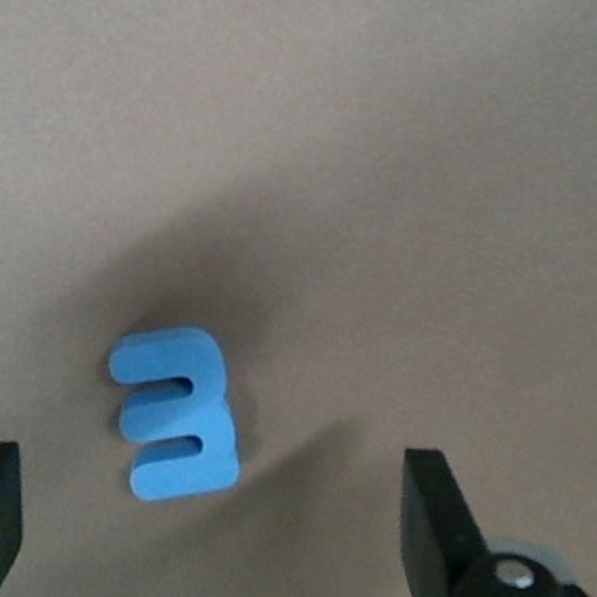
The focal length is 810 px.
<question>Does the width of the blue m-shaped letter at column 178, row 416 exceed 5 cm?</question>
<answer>No</answer>
